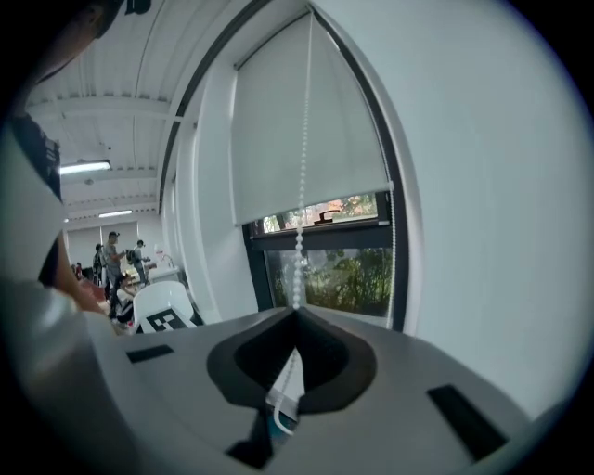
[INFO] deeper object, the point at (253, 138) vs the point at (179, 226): The point at (179, 226)
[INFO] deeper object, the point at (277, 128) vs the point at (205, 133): The point at (205, 133)
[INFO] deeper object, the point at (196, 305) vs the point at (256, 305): The point at (196, 305)
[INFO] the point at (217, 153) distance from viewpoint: 25.3 inches
